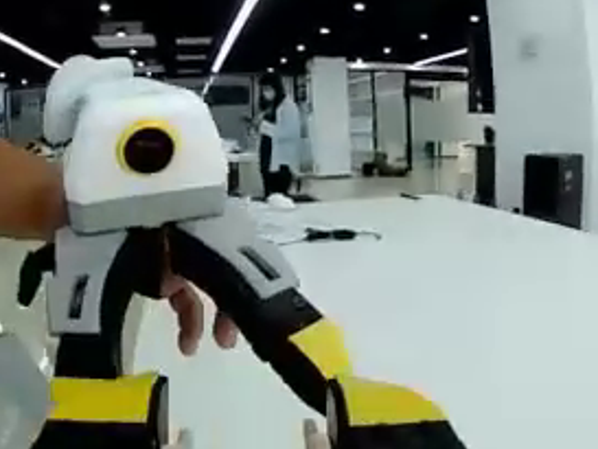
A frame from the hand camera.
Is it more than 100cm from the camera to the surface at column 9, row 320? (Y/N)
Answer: Y.
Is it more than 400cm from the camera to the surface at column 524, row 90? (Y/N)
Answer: N.
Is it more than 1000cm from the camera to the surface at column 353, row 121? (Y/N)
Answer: N.
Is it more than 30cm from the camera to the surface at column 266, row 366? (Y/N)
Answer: Y.
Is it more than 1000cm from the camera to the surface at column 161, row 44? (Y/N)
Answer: N.
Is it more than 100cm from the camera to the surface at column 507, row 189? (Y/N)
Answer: Y.
